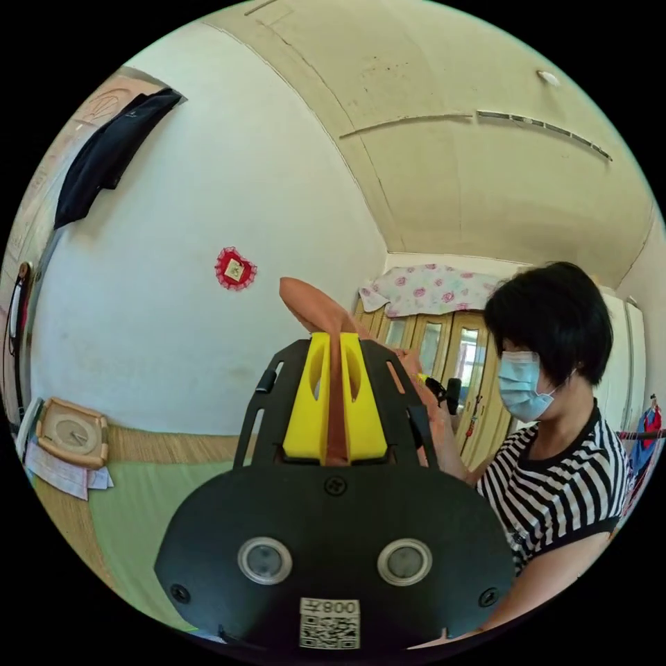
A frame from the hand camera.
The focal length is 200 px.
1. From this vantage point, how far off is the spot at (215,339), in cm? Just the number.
103.9
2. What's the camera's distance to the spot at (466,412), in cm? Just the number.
169.1
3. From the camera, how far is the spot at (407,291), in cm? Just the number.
211.3
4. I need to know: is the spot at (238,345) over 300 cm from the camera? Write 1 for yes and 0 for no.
0
